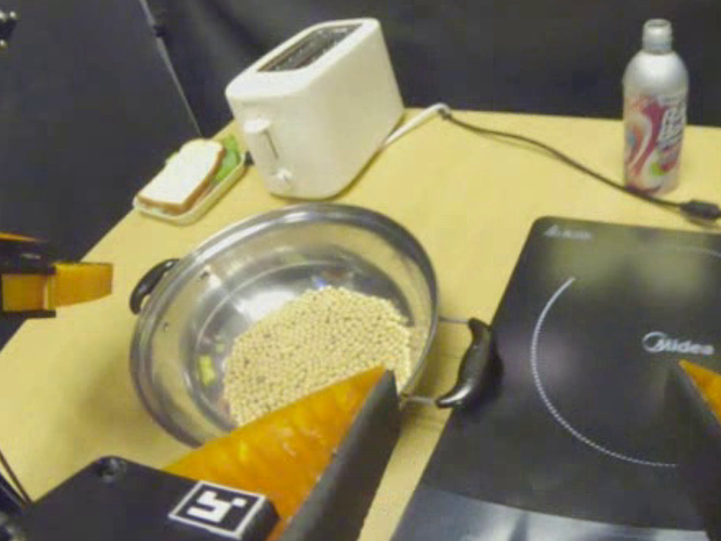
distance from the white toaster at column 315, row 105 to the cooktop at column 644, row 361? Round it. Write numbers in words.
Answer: Forty-three centimetres
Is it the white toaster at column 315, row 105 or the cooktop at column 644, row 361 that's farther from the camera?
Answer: The white toaster
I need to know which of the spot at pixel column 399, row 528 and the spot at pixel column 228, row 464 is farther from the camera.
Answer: The spot at pixel column 399, row 528
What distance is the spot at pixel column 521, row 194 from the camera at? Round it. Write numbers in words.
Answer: Fifty-four centimetres
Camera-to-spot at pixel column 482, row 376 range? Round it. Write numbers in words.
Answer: Thirty-three centimetres
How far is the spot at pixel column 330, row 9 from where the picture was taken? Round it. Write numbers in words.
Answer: Seventy-eight centimetres
